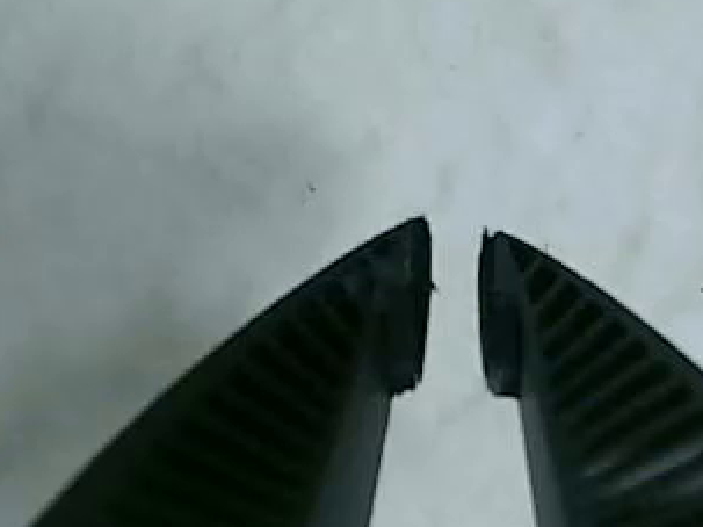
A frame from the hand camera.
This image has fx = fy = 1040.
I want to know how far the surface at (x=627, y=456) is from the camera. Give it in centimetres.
That's 10 centimetres.
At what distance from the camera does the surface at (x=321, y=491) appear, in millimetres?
Somewhere near 97 millimetres.
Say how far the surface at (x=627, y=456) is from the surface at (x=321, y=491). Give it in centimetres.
They're about 3 centimetres apart.
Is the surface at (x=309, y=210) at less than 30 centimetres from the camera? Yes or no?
Yes
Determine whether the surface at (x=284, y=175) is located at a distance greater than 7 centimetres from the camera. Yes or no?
Yes
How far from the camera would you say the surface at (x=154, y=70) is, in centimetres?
I'd say 15 centimetres.
